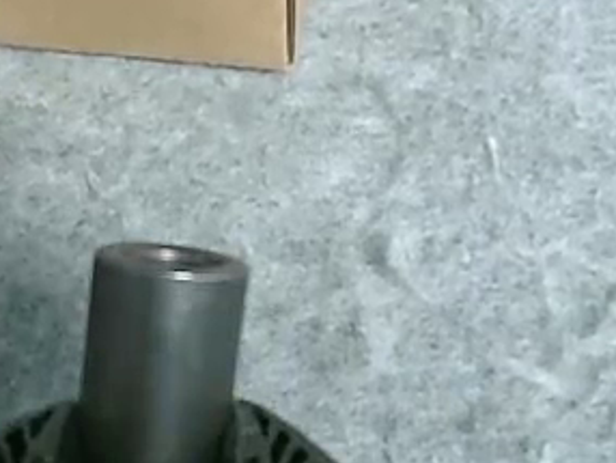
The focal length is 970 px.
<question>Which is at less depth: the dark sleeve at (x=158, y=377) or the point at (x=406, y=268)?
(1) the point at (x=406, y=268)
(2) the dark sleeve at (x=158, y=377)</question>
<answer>2</answer>
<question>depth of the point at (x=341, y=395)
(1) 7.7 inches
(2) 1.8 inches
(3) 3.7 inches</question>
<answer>1</answer>
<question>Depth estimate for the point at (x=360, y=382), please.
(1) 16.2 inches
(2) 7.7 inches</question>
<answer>2</answer>
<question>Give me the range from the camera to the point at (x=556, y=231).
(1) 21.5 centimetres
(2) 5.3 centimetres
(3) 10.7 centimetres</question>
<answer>1</answer>
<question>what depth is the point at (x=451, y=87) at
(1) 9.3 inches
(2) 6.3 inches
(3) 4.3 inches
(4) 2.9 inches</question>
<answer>1</answer>
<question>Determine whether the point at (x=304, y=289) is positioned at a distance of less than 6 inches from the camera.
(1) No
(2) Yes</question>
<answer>1</answer>
